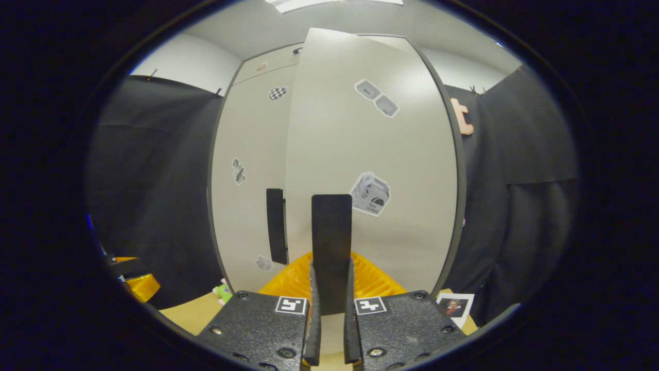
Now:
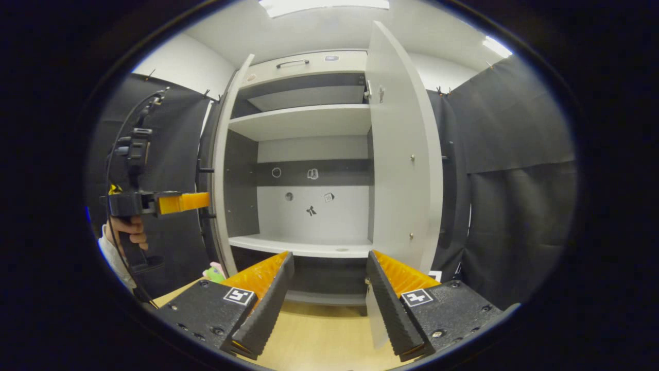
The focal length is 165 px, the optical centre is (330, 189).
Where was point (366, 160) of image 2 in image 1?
hidden
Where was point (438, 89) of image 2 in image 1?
[473, 89]
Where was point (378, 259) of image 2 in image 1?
moved
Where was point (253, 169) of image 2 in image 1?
hidden
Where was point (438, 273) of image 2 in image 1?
[471, 298]
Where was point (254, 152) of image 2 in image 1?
hidden
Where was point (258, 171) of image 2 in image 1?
hidden
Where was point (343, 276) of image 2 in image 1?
hidden
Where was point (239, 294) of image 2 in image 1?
on the gripper
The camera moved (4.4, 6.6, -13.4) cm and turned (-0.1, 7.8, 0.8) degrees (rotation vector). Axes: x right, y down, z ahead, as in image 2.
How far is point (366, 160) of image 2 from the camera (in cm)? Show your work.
Same point in image 1: hidden, so can't triangulate
Depth ≈ 65.3 cm
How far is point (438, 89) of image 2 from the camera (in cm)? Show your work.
Same point in image 1: (473, 89)
Lens distortion: too large to triangulate
Depth ≈ 83.3 cm
